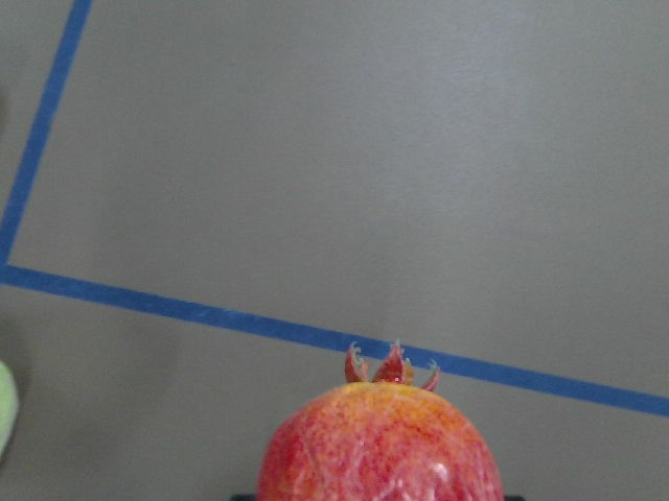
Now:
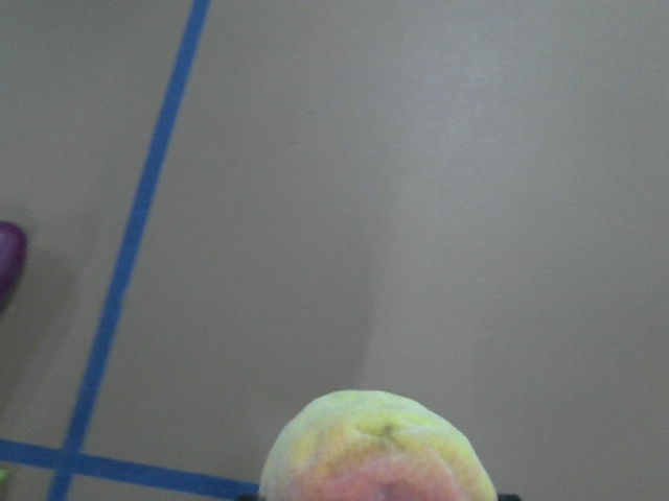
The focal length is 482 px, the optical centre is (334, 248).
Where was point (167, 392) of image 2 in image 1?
[162, 193]
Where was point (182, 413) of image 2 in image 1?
[177, 212]
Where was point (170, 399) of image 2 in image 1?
[166, 199]
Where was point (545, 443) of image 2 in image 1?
[535, 247]
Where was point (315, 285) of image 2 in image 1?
[306, 97]
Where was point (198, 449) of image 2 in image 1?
[192, 245]
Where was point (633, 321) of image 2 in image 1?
[625, 136]
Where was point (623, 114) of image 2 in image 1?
out of view
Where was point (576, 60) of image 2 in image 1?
out of view
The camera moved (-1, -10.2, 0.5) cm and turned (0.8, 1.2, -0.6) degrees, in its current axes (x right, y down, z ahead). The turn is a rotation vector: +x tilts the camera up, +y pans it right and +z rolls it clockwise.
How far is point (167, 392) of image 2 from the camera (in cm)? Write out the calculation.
Same point in image 1: (162, 193)
Lens distortion: small
Without the rotation = (162, 193) rotated by (-0.8, -1.2, 0.6) degrees = (151, 198)
Shift in y = 198 − 392 = -194 px
Pixels from centre = 198 − 248 = -50 px
Depth = (focal length × move down − pixels from centre × move ahead) / shift = (482 × (-10.2) − (-50) × 0.5) / (-194) = (-4916.4 − (-25)) / (-194) = -4891.4 / (-194) = 25.2 cm
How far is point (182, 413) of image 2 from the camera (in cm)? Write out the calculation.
Same point in image 1: (177, 212)
Lens distortion: small
Without the rotation = (177, 212) rotated by (-0.8, -1.2, 0.6) degrees = (166, 217)
Shift in y = 217 − 413 = -196 px
Pixels from centre = 217 − 248 = -31 px
Depth = (focal length × move down − pixels from centre × move ahead) / shift = (482 × (-10.2) − (-31) × 0.5) / (-196) = (-4916.4 − (-15.5)) / (-196) = -4900.9 / (-196) = 25.0 cm
